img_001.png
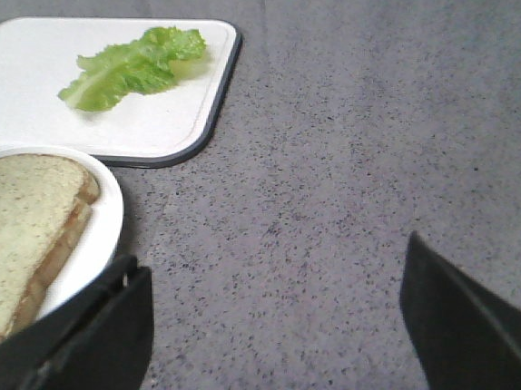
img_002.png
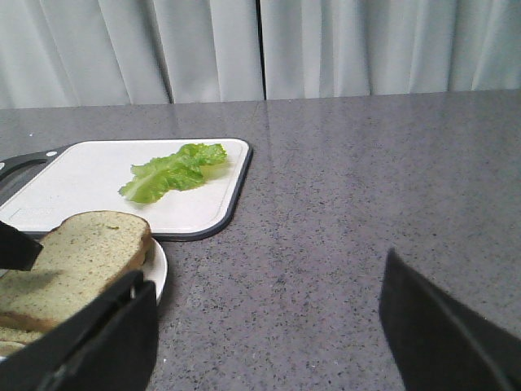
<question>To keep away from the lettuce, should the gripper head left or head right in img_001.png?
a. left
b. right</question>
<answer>b</answer>
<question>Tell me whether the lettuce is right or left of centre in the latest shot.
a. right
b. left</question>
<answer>b</answer>
